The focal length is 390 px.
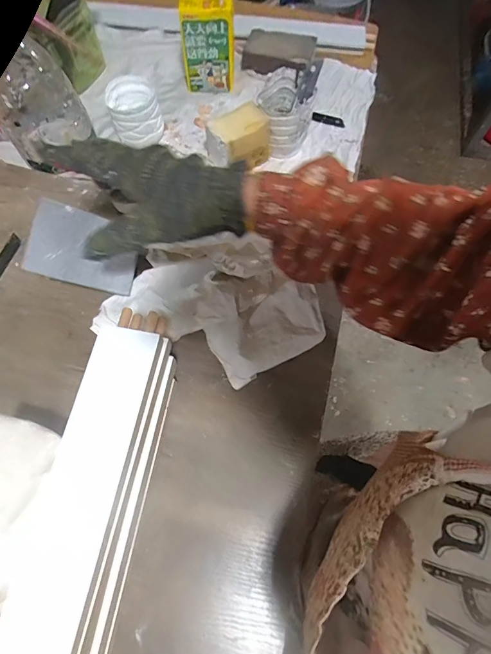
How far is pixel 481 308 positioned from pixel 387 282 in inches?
2.82

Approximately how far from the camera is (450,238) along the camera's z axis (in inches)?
11.08

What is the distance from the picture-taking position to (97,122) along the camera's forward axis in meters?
0.523

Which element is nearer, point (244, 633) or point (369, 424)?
point (244, 633)

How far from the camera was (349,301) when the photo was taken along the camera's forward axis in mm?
321

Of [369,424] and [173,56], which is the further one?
[369,424]

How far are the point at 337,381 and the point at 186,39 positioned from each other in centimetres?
99.7

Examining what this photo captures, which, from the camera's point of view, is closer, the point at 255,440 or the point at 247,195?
the point at 247,195

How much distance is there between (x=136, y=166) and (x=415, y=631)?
1.056ft

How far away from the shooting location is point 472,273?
0.259 metres

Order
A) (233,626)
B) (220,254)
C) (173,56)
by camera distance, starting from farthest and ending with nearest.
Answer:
(173,56) → (220,254) → (233,626)

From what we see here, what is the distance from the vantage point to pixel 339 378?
123.5 centimetres

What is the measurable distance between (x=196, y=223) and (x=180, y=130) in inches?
11.68

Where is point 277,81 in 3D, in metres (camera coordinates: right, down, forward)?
(0.038, -0.294, 0.462)

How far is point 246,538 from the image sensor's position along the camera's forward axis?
0.333 m

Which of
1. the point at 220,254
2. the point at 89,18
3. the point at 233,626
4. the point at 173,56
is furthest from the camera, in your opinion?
the point at 173,56

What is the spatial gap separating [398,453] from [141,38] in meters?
0.650

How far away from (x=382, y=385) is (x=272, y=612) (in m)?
1.011

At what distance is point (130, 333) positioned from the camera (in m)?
0.288

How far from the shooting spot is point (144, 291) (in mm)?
402

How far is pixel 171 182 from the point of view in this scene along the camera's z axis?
0.278m

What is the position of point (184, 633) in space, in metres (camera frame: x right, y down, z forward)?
(-0.050, 0.248, 0.312)

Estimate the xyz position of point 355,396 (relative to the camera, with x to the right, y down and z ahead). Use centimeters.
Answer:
(35.7, 22.6, 124.6)
